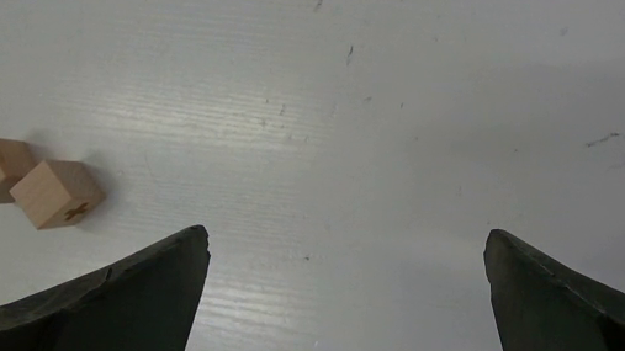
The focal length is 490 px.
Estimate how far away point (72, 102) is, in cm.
30.5
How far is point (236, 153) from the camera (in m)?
0.291
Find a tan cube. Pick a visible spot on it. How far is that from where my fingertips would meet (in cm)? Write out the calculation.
Where the fingertips would meet: pixel (345, 238), depth ≈ 14.9 cm
Tan cube: pixel (58, 193), depth ≈ 27.3 cm
Ahead = object depth - fingertip depth = 27.3 - 14.9 = 12.4 cm
Right of the fingertips ≈ -16.8 cm
Down from the fingertips ≈ -1.0 cm
Total distance = √(ahead² + right² + down²) = √(12.4² + (-16.8)² + (-1.0)²) = 20.9 cm
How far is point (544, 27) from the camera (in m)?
0.270
